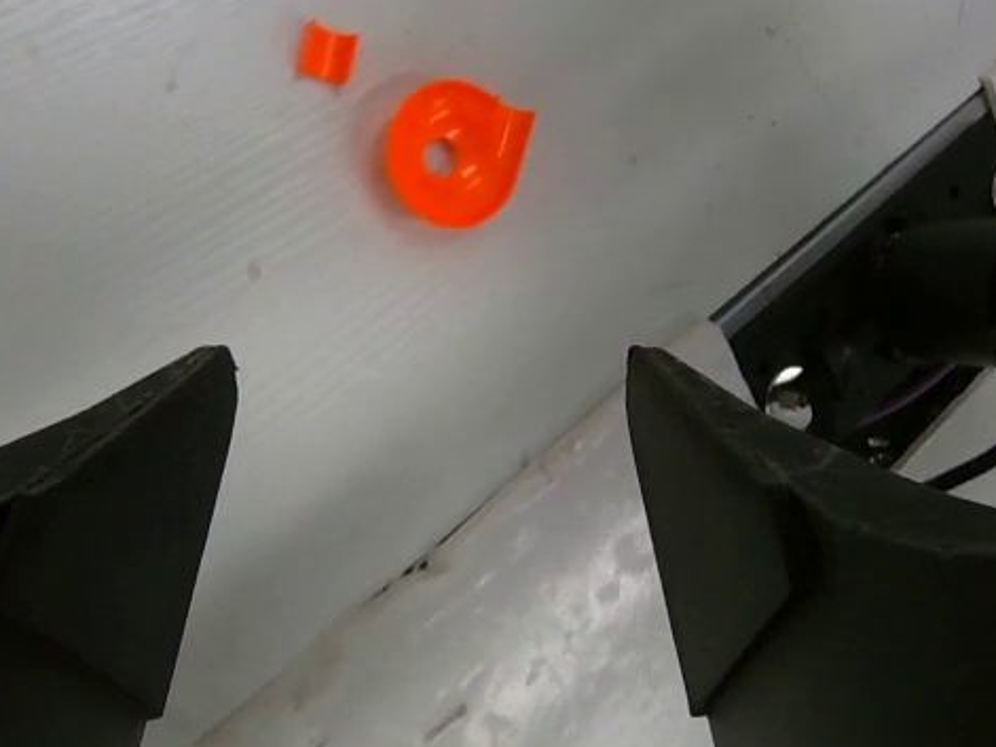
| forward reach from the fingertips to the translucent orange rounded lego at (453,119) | 124 mm |
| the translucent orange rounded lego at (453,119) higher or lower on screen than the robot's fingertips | higher |
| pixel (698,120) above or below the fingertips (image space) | above |
